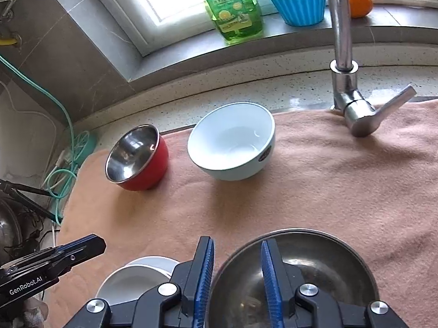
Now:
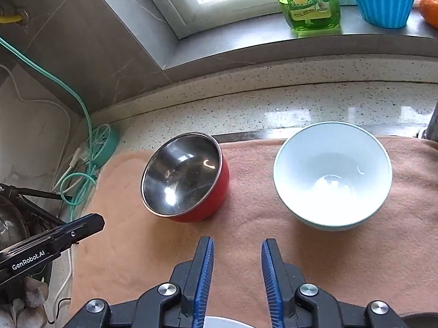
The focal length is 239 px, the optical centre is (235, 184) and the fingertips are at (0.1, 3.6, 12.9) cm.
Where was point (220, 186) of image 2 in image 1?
[158, 159]
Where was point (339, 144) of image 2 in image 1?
[241, 119]
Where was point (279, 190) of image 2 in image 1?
[191, 157]
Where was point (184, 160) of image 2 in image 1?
[137, 147]
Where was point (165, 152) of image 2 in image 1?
[124, 141]
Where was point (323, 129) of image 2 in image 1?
[228, 109]
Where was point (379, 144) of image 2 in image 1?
[269, 114]
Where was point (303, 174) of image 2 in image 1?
[215, 145]
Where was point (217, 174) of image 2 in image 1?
[154, 149]
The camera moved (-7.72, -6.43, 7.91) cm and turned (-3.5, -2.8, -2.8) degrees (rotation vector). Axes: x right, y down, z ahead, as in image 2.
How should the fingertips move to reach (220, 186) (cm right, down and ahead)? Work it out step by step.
In image 1: (158, 159)
Lens distortion: too large to triangulate
Depth by eye ≈ 25.2 cm
Right of the camera = (x - centre x) × depth / focal length = (220 - 235) × 25.2 / 239 = -1.6 cm
Down from the camera = (y - centre y) × depth / focal length = (186 - 184) × 25.2 / 239 = 0.2 cm
From the fingertips = (right, down, depth) - fingertips = (-1.6, 0.2, 25.2) - (0.1, 3.6, 12.9) = (-1.7, -3.4, 12.3) cm
Between the fingers? no
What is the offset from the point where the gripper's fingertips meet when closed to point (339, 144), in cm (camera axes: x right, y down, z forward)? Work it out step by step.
In image 1: (241, 119)
Lens distortion: too large to triangulate
Depth by eye ≈ 22.4 cm
Right of the camera ≈ 10.6 cm
Down from the camera ≈ -4.1 cm
From the fingertips = (right, down, depth) - fingertips = (10.6, -4.1, 22.4) - (0.1, 3.6, 12.9) = (10.5, -7.7, 9.5) cm
Between the fingers? no
